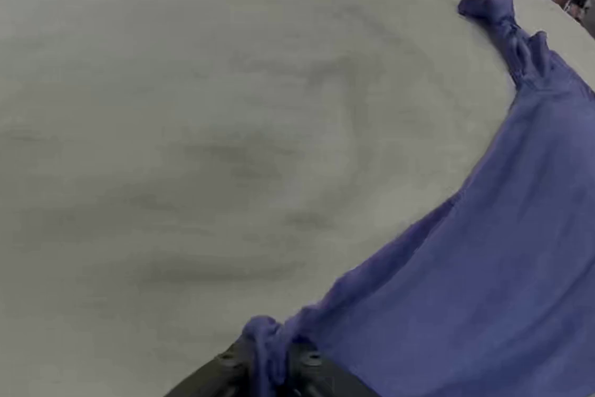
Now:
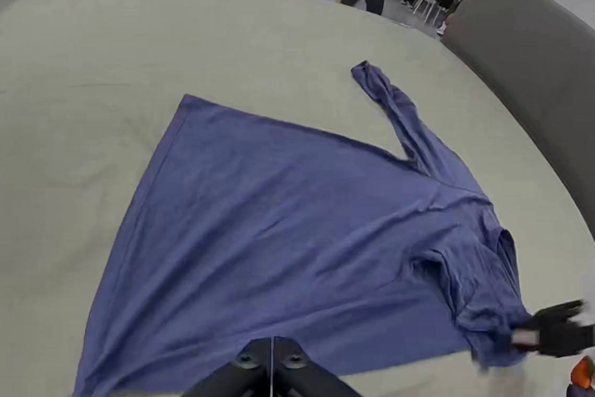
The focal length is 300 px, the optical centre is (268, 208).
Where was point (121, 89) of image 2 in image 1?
out of view
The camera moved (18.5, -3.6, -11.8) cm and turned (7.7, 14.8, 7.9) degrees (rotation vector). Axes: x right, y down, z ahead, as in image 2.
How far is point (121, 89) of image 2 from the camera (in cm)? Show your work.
In image 1: out of view, so can't triangulate
Estimated depth: about 42.6 cm
